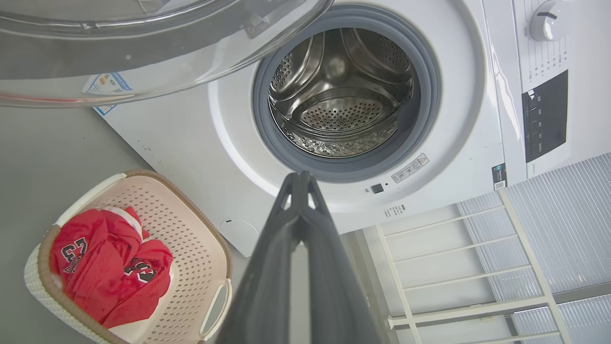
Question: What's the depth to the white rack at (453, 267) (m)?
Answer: Looks like 1.76 m.

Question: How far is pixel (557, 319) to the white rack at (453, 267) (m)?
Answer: Somewhere around 0.69 m.

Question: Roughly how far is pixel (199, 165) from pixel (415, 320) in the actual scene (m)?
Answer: Roughly 2.10 m.

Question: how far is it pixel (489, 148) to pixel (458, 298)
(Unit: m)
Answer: My estimate is 1.84 m.

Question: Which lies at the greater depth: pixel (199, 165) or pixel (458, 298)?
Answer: It would be pixel (458, 298).

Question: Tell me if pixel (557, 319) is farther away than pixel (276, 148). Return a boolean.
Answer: True

